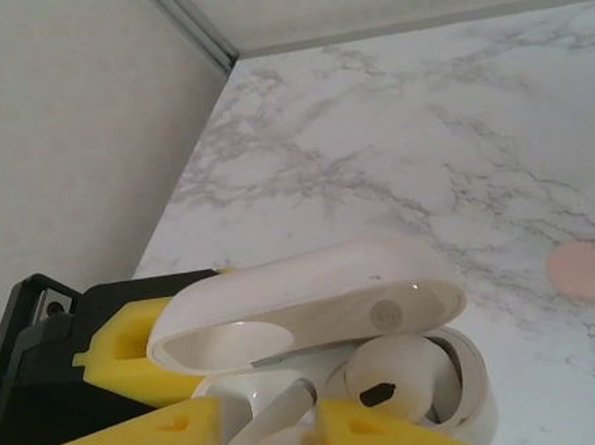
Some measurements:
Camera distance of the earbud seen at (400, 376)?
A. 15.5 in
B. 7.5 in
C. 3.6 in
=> C
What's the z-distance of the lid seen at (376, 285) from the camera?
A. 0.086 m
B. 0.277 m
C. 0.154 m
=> A
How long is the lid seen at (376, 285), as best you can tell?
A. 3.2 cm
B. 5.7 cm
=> B
